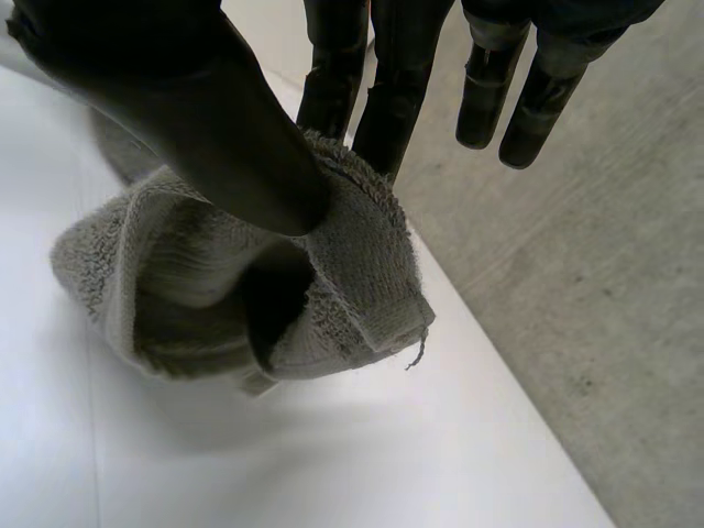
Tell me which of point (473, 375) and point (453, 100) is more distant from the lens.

Point (453, 100).

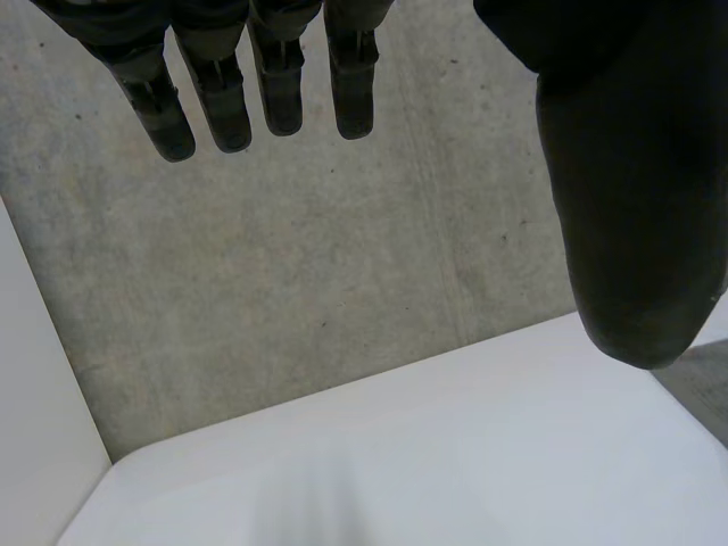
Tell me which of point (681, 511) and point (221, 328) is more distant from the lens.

Point (221, 328).

